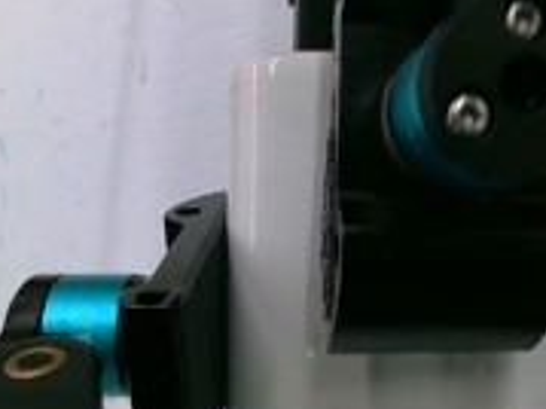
How distant is the surface at (x=276, y=398) from the surface at (x=395, y=215), in cm? Number only.
2.9
What is the distance between the surface at (x=35, y=380) and the surface at (x=352, y=132), measured point to point, in cm? Number only.
4.3
Judging from the image, how far is the surface at (x=495, y=380) from the surface at (x=349, y=120), in cm? Number only.
3.8
